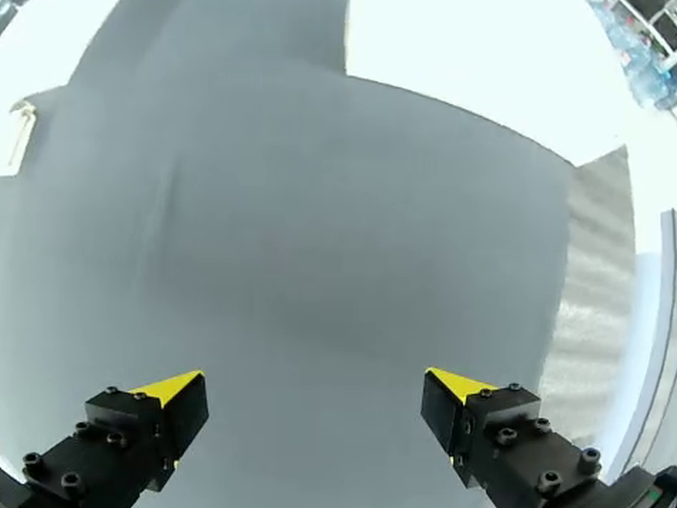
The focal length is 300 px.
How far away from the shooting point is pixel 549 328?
0.33m

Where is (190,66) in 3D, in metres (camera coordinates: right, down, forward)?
(-0.213, -0.283, 0.346)

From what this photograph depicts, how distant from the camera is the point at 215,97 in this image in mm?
342

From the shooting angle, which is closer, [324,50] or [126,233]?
[126,233]

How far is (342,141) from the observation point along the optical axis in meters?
0.34

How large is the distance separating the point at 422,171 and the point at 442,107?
0.342ft

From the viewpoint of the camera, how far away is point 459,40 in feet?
0.79

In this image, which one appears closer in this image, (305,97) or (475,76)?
(475,76)

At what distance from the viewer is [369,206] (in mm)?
333

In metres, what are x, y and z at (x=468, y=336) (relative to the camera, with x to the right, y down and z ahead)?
(0.153, 0.094, 0.321)

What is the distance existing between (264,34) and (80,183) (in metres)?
0.36

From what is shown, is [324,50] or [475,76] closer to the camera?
[475,76]

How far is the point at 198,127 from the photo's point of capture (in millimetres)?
337

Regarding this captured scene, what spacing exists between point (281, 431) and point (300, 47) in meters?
0.50

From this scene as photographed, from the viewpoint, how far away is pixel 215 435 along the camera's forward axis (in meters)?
0.30

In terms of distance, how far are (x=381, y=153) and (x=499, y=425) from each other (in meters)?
0.32

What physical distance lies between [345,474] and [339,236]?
290mm

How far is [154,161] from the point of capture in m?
0.33

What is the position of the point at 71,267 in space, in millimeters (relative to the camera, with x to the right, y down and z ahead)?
(-387, 17, 313)

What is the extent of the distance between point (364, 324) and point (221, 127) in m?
0.29

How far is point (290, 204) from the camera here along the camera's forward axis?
33.0 centimetres
